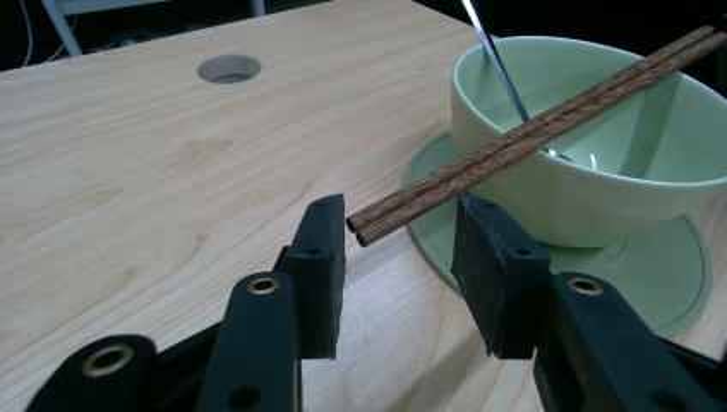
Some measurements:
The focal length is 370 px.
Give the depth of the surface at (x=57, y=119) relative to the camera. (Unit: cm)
24.3

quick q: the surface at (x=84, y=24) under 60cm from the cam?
no

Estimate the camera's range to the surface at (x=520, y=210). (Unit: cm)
15.6

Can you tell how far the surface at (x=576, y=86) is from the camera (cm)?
21.3

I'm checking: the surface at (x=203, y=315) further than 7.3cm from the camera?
yes

